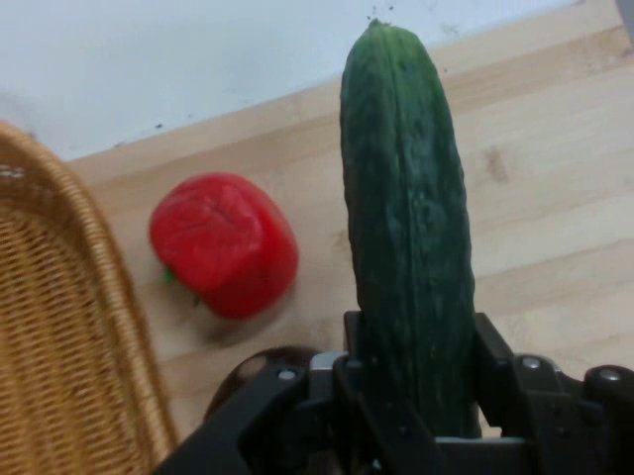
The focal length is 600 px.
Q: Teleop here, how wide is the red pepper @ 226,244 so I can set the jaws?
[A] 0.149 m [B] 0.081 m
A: [B]
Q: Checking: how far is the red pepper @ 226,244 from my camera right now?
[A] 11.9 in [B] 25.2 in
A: [A]
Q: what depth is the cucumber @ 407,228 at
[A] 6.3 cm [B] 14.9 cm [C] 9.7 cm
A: [B]
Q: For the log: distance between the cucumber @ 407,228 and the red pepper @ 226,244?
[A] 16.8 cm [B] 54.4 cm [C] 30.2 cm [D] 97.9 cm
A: [A]
